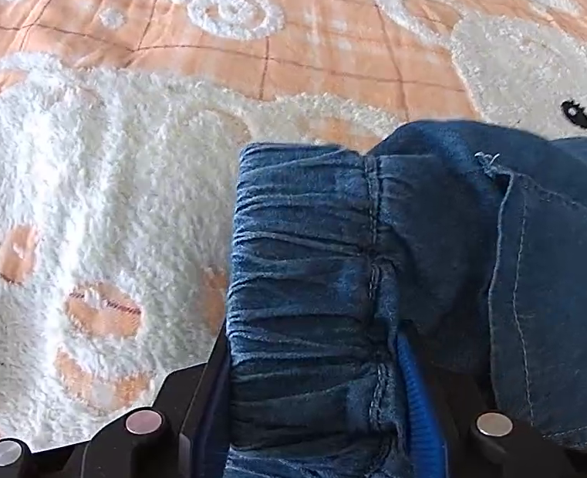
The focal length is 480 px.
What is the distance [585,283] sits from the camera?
148 millimetres

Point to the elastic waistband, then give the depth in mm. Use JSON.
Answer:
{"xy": [308, 264], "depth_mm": 113}

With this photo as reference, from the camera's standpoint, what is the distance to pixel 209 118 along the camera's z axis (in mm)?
204

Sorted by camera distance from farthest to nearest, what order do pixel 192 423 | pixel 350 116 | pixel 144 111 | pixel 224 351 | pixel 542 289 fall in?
pixel 350 116 > pixel 144 111 > pixel 542 289 > pixel 224 351 > pixel 192 423

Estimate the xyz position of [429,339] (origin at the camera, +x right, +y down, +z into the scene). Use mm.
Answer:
(35, 26, 118)

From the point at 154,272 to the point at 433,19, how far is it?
0.262 metres

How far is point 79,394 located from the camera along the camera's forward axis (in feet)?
0.447

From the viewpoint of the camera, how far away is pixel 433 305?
121 mm

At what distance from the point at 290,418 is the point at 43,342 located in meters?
0.094

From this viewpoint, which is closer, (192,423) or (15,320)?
(192,423)

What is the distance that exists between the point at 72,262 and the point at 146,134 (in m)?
0.065

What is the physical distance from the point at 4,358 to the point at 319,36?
23.7 cm

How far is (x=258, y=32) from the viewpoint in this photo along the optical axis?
0.852 ft

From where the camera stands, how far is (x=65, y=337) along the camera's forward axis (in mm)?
144

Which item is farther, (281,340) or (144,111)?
(144,111)

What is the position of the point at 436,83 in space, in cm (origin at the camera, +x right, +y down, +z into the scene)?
(8.2, -9.0, 25.5)

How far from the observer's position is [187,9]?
0.265m

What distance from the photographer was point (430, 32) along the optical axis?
28.7 centimetres
